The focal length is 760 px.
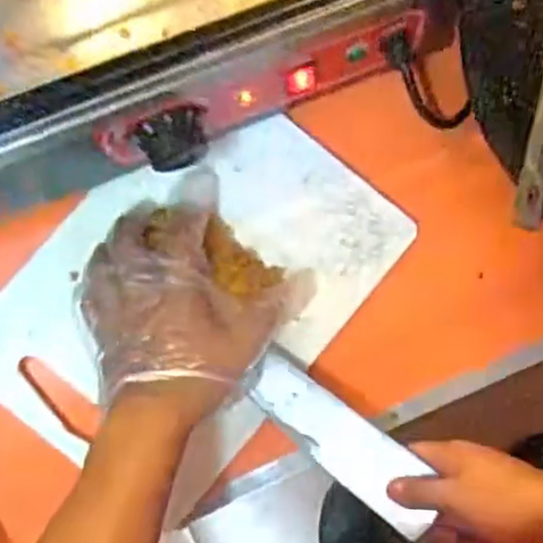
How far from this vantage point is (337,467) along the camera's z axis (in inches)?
21.71

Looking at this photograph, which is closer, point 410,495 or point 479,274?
point 410,495

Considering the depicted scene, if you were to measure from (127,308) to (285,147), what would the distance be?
176 mm

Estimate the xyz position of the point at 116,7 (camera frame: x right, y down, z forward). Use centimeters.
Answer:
(-9.0, -15.8, 51.3)

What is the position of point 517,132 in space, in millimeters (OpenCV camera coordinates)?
(185, -105, 567)

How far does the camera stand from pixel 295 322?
0.604 meters

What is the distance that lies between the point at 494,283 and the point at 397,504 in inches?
7.50

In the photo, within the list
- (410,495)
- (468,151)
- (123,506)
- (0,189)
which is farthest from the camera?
(0,189)

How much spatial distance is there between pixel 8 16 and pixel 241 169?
17.8 cm

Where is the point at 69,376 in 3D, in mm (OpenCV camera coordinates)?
(-150, 82, 612)

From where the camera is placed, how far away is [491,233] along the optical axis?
1.921 ft

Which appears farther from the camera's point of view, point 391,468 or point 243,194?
point 243,194

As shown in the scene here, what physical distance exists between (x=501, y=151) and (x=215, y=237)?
224 millimetres

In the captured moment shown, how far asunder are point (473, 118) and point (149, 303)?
27.3cm

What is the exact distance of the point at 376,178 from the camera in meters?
0.614

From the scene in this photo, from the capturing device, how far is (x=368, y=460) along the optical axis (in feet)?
1.783

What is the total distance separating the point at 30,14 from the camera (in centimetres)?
52.1

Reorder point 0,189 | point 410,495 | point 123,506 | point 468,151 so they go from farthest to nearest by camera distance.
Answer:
point 0,189 > point 468,151 > point 410,495 > point 123,506

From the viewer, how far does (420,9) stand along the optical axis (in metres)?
0.553

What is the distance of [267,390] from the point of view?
1.867 feet

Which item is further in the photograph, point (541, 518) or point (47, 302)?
point (47, 302)

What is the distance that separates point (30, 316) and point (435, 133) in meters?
0.335

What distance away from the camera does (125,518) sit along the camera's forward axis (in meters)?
0.454
